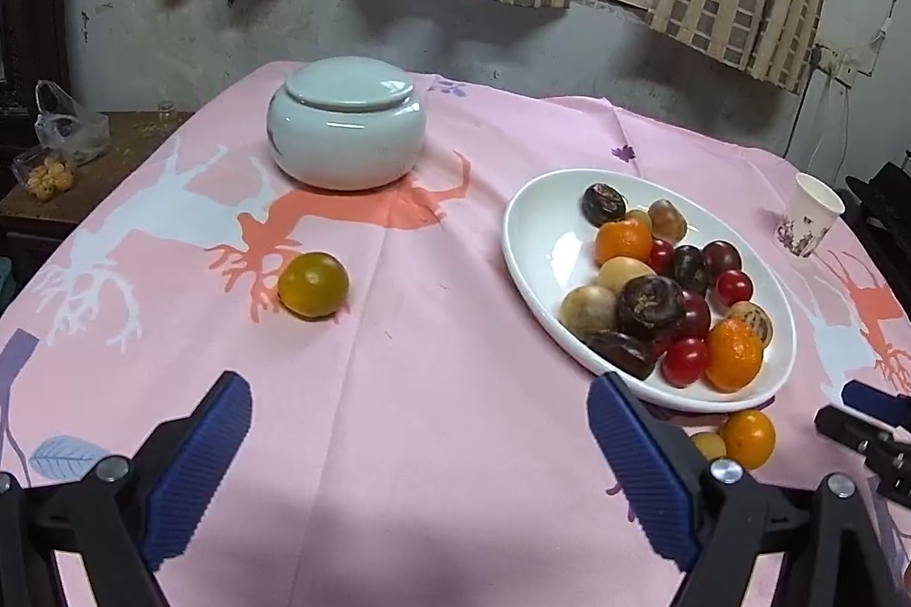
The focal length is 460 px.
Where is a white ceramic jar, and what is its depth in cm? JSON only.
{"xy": [344, 119], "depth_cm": 33.6}
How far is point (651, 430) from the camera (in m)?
0.08
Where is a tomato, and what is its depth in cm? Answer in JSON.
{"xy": [685, 359], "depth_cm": 24.3}
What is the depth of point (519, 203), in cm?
34.2
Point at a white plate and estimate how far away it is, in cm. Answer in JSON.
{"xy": [548, 237], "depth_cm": 35.0}
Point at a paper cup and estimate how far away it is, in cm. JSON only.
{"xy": [805, 207], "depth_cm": 35.8}
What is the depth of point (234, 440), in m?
0.10
